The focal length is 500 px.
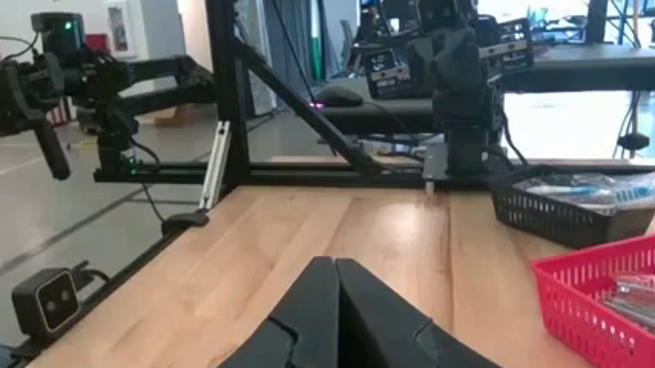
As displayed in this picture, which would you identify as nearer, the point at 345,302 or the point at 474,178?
the point at 345,302

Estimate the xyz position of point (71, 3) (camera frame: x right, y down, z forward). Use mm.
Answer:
(-2411, -1697, 4533)

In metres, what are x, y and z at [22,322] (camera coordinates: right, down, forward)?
(-0.255, 0.116, 0.395)

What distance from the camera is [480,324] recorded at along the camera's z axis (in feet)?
1.373

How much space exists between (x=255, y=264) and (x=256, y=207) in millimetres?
179

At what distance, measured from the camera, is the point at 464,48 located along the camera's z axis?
0.547 meters

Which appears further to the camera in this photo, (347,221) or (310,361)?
(347,221)

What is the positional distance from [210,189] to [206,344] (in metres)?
0.356

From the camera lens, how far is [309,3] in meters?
4.552

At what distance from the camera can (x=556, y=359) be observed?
37.3 centimetres

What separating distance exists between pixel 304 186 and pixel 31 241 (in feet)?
7.472

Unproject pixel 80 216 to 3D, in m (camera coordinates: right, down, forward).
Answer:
(-1.432, 0.191, 2.788)

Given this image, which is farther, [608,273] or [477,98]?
[477,98]

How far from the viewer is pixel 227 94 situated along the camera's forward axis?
761mm

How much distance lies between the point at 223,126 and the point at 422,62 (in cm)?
34.5

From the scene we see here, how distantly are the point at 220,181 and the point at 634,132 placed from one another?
1.058m

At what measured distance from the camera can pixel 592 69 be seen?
3.352 feet

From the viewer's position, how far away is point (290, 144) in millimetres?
1028

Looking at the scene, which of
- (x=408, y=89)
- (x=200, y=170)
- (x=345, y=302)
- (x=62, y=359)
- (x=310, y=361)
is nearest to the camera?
(x=310, y=361)

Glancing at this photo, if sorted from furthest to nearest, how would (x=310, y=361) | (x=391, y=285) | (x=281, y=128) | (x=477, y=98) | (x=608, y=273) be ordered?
(x=281, y=128) > (x=477, y=98) > (x=391, y=285) > (x=608, y=273) > (x=310, y=361)

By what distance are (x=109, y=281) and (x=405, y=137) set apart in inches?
29.16

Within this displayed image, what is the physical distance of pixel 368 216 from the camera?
0.656m

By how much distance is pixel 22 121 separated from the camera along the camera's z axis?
0.576 metres
